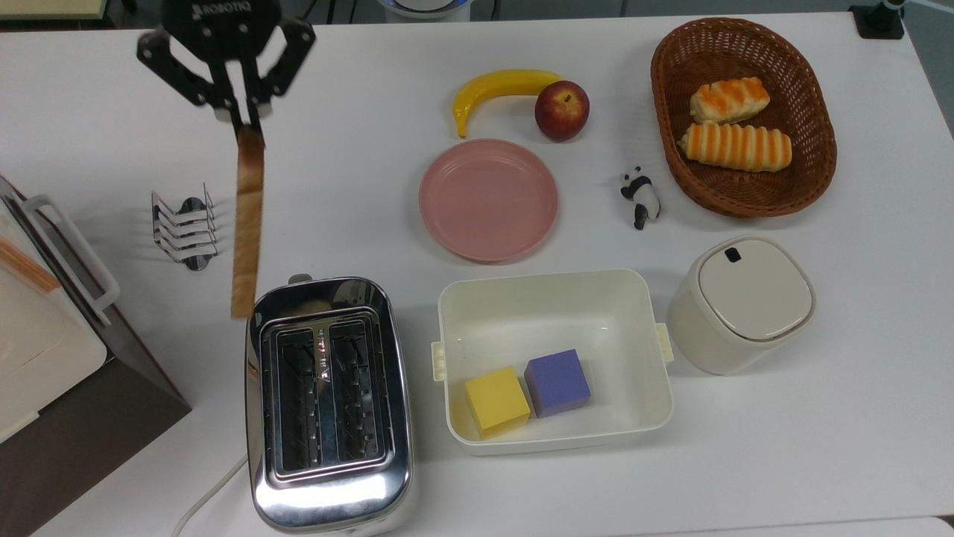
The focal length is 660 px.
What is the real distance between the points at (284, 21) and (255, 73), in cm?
4.5
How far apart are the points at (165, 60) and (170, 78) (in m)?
0.013
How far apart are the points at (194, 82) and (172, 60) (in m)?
0.025
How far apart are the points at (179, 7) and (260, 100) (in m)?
0.085
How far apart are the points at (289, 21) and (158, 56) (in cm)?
9.7
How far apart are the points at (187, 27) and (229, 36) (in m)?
0.028
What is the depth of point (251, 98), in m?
0.518
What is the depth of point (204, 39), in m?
0.474
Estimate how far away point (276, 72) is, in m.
0.515
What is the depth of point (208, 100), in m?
0.514
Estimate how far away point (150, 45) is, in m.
0.475
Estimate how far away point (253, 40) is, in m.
0.486
